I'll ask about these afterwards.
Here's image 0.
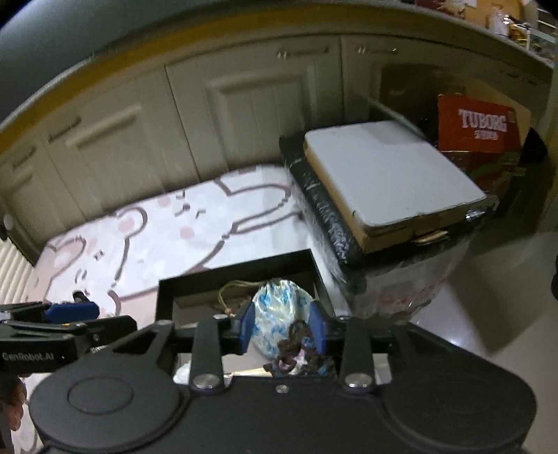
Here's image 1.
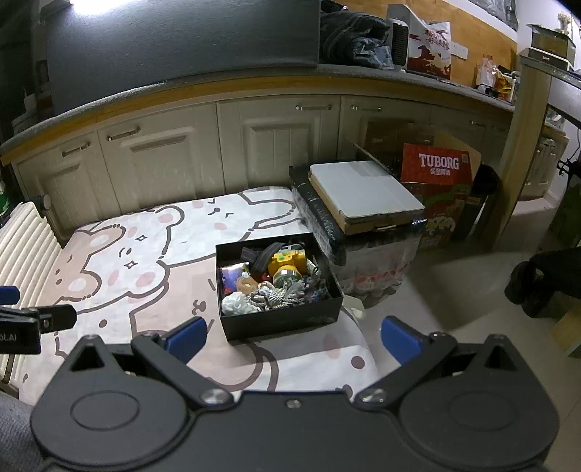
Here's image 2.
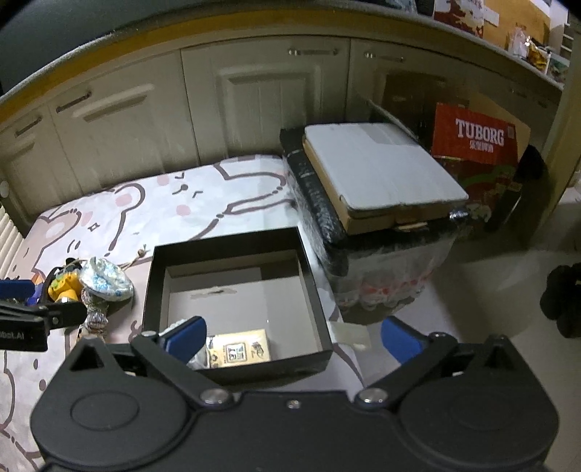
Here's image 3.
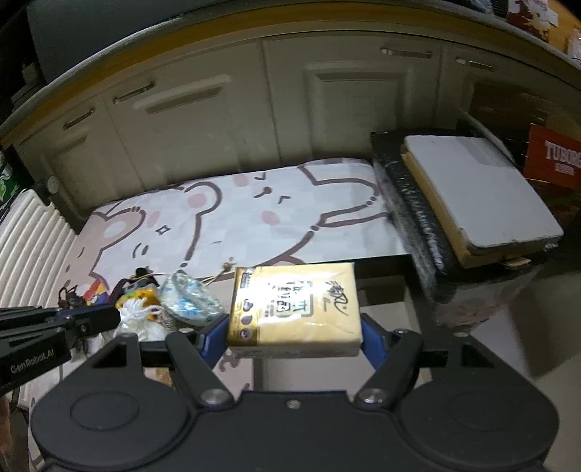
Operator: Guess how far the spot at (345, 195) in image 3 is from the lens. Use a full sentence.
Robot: The spot at (345, 195) in image 3 sits 49.0 centimetres from the camera.
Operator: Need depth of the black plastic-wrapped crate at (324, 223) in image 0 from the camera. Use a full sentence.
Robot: The depth of the black plastic-wrapped crate at (324, 223) in image 0 is 34.0 centimetres.
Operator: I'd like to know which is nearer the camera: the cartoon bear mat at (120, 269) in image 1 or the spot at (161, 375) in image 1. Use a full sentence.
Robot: Between the cartoon bear mat at (120, 269) in image 1 and the spot at (161, 375) in image 1, the one closer to the camera is the spot at (161, 375) in image 1.
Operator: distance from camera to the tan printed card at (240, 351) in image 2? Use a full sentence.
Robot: The camera depth at the tan printed card at (240, 351) in image 2 is 28.1 centimetres.
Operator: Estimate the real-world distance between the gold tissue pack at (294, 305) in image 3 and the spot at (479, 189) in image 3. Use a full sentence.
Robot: The distance of the gold tissue pack at (294, 305) in image 3 from the spot at (479, 189) in image 3 is about 32.7 centimetres.
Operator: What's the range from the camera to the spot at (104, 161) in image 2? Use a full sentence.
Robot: The z-distance from the camera to the spot at (104, 161) in image 2 is 50.5 centimetres.
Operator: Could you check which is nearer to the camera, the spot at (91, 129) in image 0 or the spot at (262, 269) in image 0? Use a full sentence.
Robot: Between the spot at (91, 129) in image 0 and the spot at (262, 269) in image 0, the lens is nearest to the spot at (262, 269) in image 0.
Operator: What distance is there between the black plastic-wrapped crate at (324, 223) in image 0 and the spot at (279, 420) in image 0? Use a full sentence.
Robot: The actual distance between the black plastic-wrapped crate at (324, 223) in image 0 and the spot at (279, 420) in image 0 is close to 30.6 centimetres.
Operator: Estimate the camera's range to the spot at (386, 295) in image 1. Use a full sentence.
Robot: Seen from the camera, the spot at (386, 295) in image 1 lies at a depth of 70.7 centimetres.
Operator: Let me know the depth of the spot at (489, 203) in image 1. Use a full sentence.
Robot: The camera's distance to the spot at (489, 203) in image 1 comes out to 82.4 centimetres.
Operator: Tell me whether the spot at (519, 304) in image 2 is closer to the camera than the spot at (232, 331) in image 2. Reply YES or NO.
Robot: NO
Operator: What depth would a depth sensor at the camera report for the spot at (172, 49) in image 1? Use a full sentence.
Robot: From where the picture was taken, the spot at (172, 49) in image 1 is about 44.6 centimetres away.
